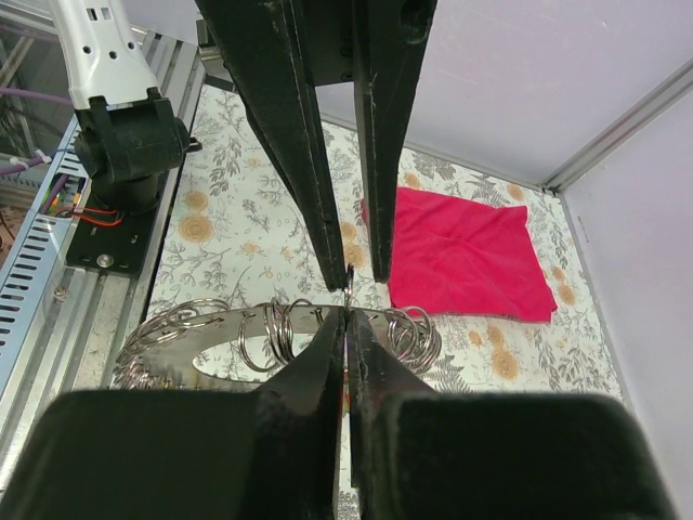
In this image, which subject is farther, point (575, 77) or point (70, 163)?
point (575, 77)

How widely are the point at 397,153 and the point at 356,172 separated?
551 millimetres

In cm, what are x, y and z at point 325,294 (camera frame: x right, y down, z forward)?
(-3.1, 3.7, 53.2)

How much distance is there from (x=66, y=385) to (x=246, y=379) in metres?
0.161

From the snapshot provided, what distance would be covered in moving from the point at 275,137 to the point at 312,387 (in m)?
0.066

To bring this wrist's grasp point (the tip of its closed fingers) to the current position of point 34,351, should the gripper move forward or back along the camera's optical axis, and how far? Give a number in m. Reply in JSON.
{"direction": "forward", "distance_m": 0.229}

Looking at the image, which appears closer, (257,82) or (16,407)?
(257,82)

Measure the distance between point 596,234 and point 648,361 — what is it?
0.829 ft

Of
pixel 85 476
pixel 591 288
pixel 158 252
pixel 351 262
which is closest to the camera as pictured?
pixel 85 476

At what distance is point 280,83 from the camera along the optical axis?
10.4cm

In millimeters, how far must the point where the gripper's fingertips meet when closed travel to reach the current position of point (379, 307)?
407

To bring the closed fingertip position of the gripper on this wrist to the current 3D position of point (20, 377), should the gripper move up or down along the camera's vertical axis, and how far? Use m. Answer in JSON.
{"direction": "down", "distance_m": 0.080}

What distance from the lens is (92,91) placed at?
34.1cm

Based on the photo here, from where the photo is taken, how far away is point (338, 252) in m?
0.133

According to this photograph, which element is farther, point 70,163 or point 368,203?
point 70,163

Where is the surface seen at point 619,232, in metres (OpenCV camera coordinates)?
(0.487, -0.059, 0.759)

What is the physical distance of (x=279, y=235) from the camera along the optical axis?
1.793 feet

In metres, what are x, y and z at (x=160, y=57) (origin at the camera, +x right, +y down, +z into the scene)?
(-0.276, -0.301, 0.610)

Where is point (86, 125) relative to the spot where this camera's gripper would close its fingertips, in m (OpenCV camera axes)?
(-0.230, -0.140, 0.216)

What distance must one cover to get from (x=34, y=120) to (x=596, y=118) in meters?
0.873

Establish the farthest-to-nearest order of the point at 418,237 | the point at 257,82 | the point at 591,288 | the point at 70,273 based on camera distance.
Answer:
1. the point at 591,288
2. the point at 418,237
3. the point at 70,273
4. the point at 257,82

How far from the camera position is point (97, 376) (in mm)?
391

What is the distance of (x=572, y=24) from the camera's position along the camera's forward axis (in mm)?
622

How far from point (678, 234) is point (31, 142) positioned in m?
0.904

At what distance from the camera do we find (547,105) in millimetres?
748

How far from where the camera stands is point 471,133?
805mm

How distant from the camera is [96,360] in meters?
0.396
